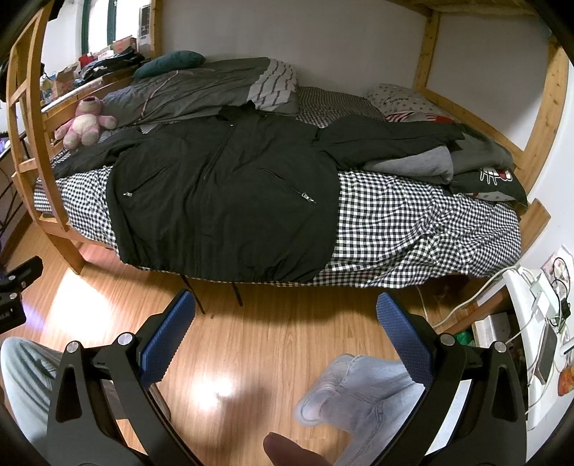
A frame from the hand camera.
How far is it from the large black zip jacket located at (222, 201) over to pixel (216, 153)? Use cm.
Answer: Approx. 16.3 cm.
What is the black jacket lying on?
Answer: The black jacket is lying on a bed with a black and white checked cover.
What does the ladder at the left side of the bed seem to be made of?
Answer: The ladder seems to be made of wood.
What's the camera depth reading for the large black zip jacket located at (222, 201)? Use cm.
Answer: Approx. 43.3 cm.
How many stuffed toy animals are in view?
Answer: There is one stuffed toy animal in view.
